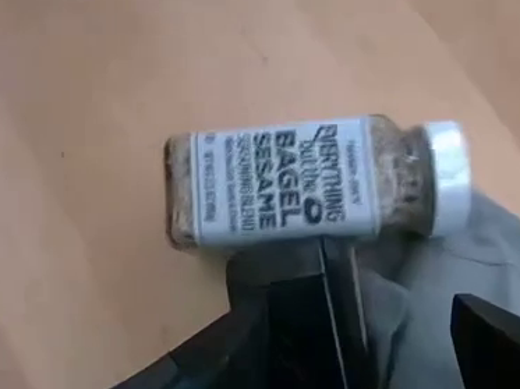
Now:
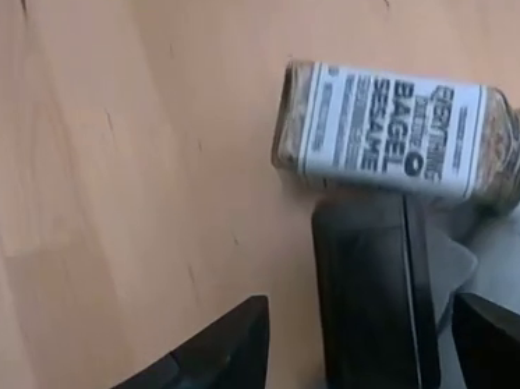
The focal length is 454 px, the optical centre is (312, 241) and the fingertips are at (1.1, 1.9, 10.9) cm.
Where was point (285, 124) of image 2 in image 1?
[174, 203]
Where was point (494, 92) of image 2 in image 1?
[377, 118]
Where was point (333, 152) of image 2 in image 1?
[228, 219]
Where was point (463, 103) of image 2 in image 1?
[349, 137]
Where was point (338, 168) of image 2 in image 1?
[236, 233]
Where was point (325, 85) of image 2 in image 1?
[205, 154]
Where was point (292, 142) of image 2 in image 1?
[185, 219]
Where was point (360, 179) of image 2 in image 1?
[262, 239]
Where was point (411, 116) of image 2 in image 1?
[299, 163]
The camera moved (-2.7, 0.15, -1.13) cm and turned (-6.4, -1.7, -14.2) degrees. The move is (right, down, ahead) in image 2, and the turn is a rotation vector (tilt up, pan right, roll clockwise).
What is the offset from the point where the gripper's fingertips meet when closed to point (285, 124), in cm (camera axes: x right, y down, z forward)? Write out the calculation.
In image 1: (174, 203)
Lens distortion: small
With the camera's turn undone = (174, 203) rotated by (6.4, 1.7, 14.2) degrees = (206, 121)
Shift in x = 206 - 285 = -79 px
Pixels from centre = 206 - 312 = -106 px
Depth = (focal length × move right - pixels from centre × move ahead) / shift = (454 × (-2.7) - (-106) × (-1.13)) / (-79) = (-1225.8 - 119.78) / (-79) = -1345.58 / (-79) = 17.0 cm
Right of the camera = (x - centre x) × depth / focal length = (285 - 312) × 17.0 / 454 = -1.0 cm
Down from the camera = (y - centre y) × depth / focal length = (124 - 241) × 17.0 / 454 = -4.4 cm
Offset = (right, down, depth) - fingertips = (-1.0, -4.4, 17.0) - (1.1, 1.9, 10.9) = (-2.1, -6.3, 6.1) cm
Is that point where the fingertips would close? no
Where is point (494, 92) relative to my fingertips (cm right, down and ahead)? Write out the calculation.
In image 1: (377, 118)
Lens distortion: small
With the camera's turn undone = (377, 118) rotated by (6.4, 1.7, 14.2) degrees = (429, 84)
Shift in x = 429 - 494 = -65 px
Pixels from centre = 429 - 312 = 117 px
Depth = (focal length × move right - pixels from centre × move ahead) / shift = (454 × (-2.7) - 117 × (-1.13)) / (-65) = (-1225.8 - (-132.21)) / (-65) = -1093.59 / (-65) = 16.8 cm
Right of the camera = (x - centre x) × depth / focal length = (494 - 312) × 16.8 / 454 = 6.7 cm
Down from the camera = (y - centre y) × depth / focal length = (92 - 241) × 16.8 / 454 = -5.5 cm
Offset = (right, down, depth) - fingertips = (6.7, -5.5, 16.8) - (1.1, 1.9, 10.9) = (5.6, -7.4, 5.9) cm
Is that point where the fingertips would close? no
